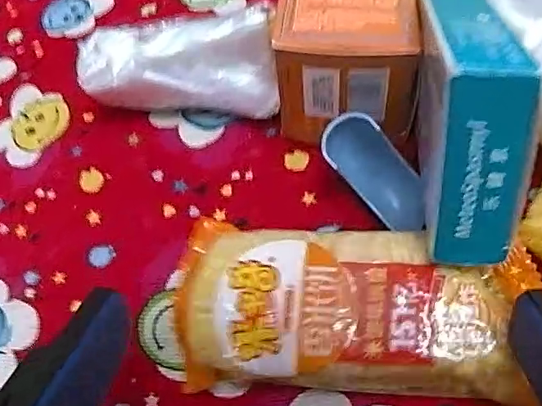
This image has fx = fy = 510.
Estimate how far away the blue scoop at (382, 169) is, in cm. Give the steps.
Real size ≈ 1.8 cm
Edges: (355, 193), (400, 154)
Size in the image = √((400 - 355)² + (193 - 154)²) = 60 px
Distance from the camera = focal length × real size / size in the image = 510 × 1.8 / 60 = 15.3 cm
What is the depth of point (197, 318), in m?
0.119
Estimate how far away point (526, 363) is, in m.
0.098
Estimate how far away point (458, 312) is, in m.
0.112
